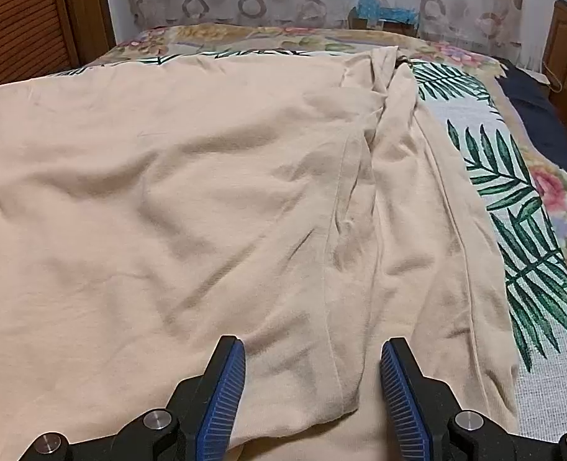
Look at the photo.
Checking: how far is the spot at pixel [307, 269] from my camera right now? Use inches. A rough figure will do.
7

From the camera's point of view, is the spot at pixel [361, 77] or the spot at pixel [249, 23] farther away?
spot at pixel [249, 23]

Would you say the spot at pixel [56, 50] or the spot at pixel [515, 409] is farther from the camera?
spot at pixel [56, 50]

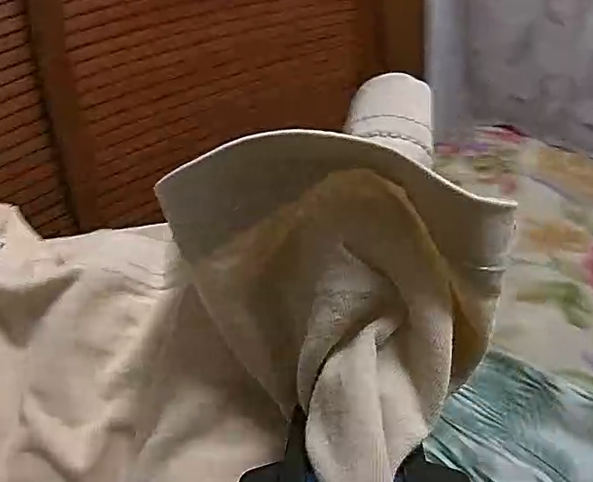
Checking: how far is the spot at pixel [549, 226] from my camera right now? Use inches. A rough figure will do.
39

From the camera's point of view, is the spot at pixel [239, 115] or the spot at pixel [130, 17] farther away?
spot at pixel [239, 115]

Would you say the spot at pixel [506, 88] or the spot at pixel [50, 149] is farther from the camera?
spot at pixel [506, 88]

